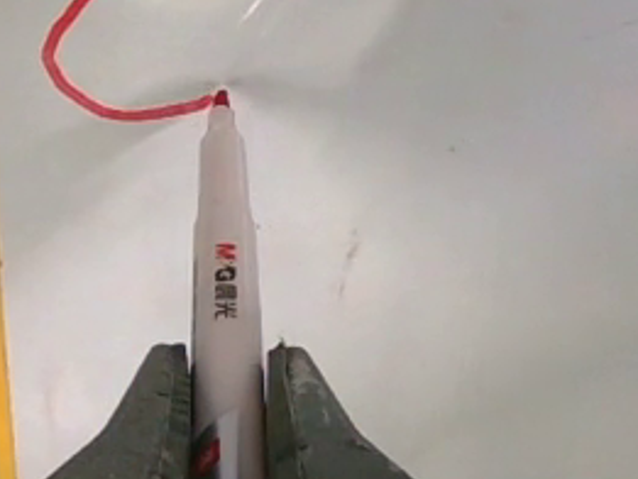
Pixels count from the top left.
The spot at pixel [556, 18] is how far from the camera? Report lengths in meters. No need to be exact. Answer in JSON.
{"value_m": 0.19}
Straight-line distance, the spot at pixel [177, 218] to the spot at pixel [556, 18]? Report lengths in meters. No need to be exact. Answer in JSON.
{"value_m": 0.08}
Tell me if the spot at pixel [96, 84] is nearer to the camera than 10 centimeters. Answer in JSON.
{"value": false}
